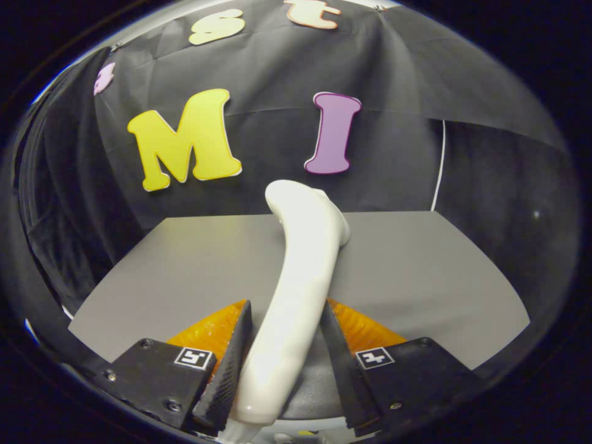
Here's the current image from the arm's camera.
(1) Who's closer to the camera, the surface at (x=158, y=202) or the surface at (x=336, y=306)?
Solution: the surface at (x=336, y=306)
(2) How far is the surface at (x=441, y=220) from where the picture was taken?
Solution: 0.276 metres
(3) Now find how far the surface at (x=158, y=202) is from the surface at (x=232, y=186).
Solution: 0.279 metres
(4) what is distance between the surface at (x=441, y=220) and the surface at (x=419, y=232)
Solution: 0.082 metres
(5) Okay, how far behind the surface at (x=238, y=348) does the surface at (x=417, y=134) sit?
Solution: 0.394 metres
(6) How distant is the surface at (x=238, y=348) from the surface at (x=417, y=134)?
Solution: 0.699 metres
